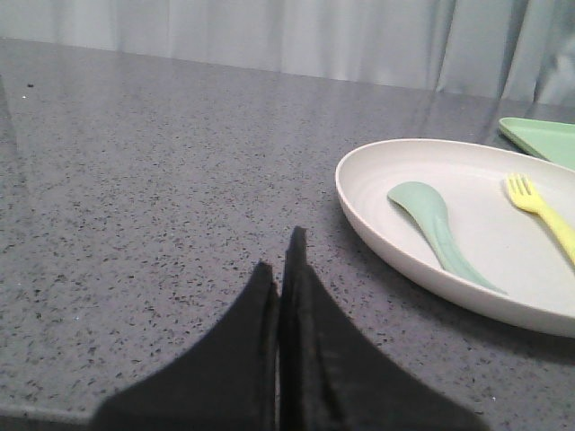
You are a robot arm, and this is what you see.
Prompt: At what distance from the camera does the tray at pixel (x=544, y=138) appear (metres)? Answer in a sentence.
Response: Looking through the camera, the tray at pixel (x=544, y=138) is about 0.538 m away.

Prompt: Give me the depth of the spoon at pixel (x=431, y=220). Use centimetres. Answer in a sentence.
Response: The spoon at pixel (x=431, y=220) sits 29.5 cm from the camera.

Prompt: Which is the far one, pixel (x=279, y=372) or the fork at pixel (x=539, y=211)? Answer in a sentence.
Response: Out of pixel (x=279, y=372) and the fork at pixel (x=539, y=211), the one further from the camera is the fork at pixel (x=539, y=211).

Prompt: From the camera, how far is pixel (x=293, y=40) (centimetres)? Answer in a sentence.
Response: Pixel (x=293, y=40) sits 70.4 cm from the camera.

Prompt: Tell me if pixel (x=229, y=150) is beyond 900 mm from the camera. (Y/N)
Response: N

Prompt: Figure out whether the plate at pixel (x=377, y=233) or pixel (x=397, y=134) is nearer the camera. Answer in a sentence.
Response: In this photo, of pixel (x=397, y=134) and the plate at pixel (x=377, y=233), the one closer to the camera is the plate at pixel (x=377, y=233).

